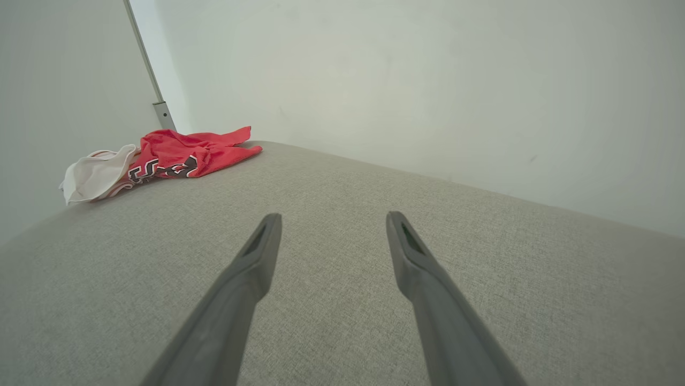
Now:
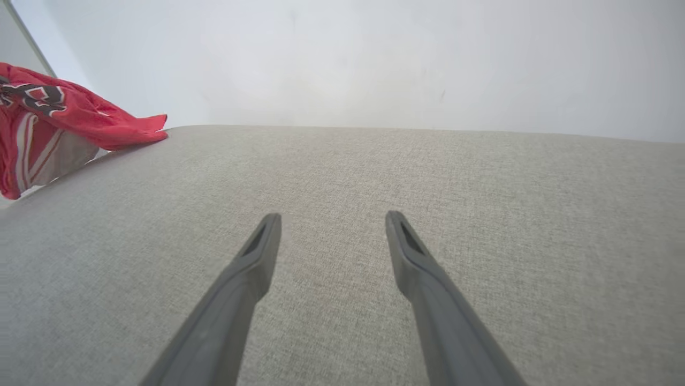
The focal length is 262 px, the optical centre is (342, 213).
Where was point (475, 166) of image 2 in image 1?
[592, 271]
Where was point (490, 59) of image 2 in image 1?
[595, 135]
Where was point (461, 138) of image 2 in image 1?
[567, 225]
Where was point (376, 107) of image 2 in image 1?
[457, 156]
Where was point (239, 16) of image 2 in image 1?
[338, 49]
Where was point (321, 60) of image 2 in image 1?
[411, 103]
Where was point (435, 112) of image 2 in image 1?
[521, 174]
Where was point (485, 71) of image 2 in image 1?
[587, 145]
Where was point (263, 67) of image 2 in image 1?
[349, 98]
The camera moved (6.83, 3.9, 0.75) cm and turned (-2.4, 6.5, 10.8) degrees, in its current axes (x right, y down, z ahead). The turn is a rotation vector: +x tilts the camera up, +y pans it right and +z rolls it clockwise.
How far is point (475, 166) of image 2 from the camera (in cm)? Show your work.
Same point in image 1: (592, 271)
Lens distortion: too large to triangulate
Depth by eye ≈ 21.2 cm
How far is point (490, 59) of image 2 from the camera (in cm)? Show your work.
Same point in image 1: (595, 135)
Lens distortion: too large to triangulate
Depth by eye ≈ 37.1 cm
